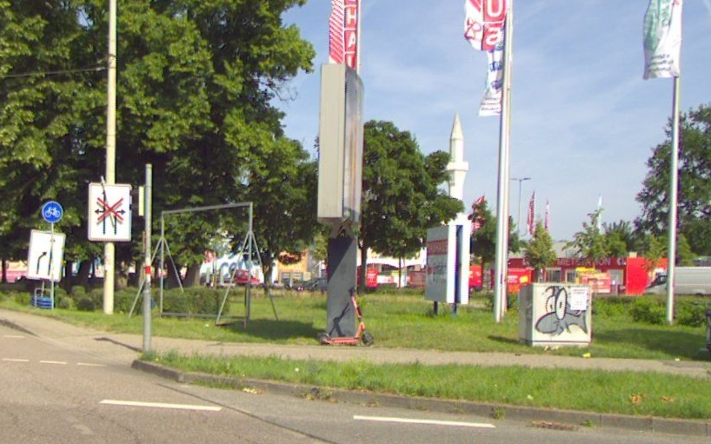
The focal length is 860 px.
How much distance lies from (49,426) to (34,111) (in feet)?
118

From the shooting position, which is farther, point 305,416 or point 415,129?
point 415,129

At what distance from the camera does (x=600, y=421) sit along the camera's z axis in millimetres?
10313

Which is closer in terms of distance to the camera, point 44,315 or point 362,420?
point 362,420

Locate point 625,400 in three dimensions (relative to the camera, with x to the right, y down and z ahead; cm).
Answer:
(295, 195, 1049)

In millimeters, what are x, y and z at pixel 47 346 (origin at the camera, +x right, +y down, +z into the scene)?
(-6064, 2353, 16307)

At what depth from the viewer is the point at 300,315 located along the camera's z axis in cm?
2409

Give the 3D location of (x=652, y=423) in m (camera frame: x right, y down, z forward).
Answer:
(3.14, 2.13, 10.21)

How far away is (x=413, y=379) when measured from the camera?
38.0ft

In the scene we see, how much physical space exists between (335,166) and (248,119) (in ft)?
94.0

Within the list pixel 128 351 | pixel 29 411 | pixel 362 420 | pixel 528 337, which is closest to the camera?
pixel 29 411

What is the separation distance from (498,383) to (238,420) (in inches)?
141

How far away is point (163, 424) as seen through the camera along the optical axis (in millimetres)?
8258

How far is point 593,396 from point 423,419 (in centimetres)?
220

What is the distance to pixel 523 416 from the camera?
10468 millimetres

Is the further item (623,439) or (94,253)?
(94,253)

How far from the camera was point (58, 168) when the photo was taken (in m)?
43.6

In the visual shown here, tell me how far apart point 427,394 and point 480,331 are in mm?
9108

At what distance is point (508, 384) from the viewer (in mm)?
11177

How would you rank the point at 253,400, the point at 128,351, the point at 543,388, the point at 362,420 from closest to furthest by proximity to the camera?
1. the point at 362,420
2. the point at 253,400
3. the point at 543,388
4. the point at 128,351

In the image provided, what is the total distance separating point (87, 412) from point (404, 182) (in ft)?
104

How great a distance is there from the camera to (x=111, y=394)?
1013 cm

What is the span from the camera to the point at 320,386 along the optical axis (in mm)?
11309
